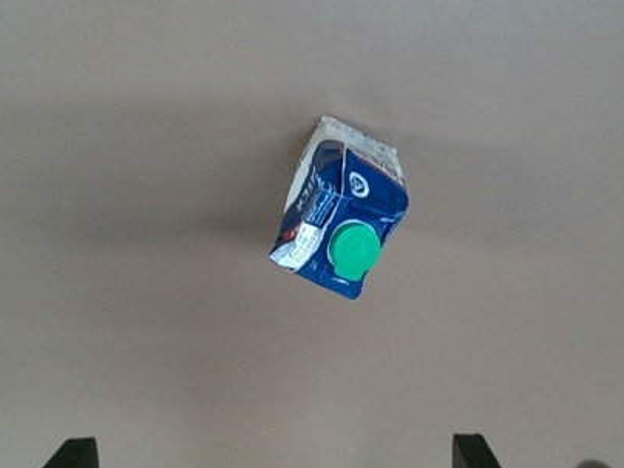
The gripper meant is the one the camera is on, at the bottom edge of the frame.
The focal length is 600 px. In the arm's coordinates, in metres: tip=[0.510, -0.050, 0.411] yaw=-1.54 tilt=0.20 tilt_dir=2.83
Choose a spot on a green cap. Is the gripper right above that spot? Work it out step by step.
Green cap: at (354, 244)
Where the gripper would land: (318, 220)
Offset right in the image ≈ 0.022 m
Offset up in the image ≈ -0.016 m
Image right, in the arm's axes = (cos(yaw), sin(yaw)) = (cos(-1.54), sin(-1.54)) = (0.031, -1.000)
Image up, in the arm's axes = (-sin(yaw), cos(yaw)) = (1.000, 0.031)
Move = offset right × image right + offset up × image up = 0.022 × (0.031, -1.000) + (-0.016) × (1.000, 0.031) = (-0.015, -0.022) m
Target = tip + move = (0.510, -0.050) + (-0.015, -0.022) = (0.495, -0.072) m
Distance to move = √((-0.015)² + (-0.022)²) = 0.027 m
Lined up (within 0.02 m)? 0.027 ≥ 0.02, so no
